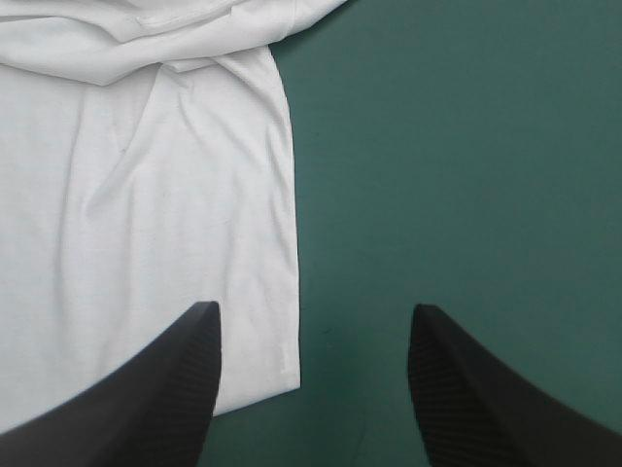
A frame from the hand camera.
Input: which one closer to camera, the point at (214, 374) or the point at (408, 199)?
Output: the point at (214, 374)
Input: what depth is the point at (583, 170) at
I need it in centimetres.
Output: 37.6 centimetres
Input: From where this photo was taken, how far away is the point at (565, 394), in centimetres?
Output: 33.4 centimetres
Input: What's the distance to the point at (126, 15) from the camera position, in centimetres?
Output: 42.1 centimetres
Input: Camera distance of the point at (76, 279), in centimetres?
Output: 36.2 centimetres
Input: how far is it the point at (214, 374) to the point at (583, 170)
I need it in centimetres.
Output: 35.9 centimetres
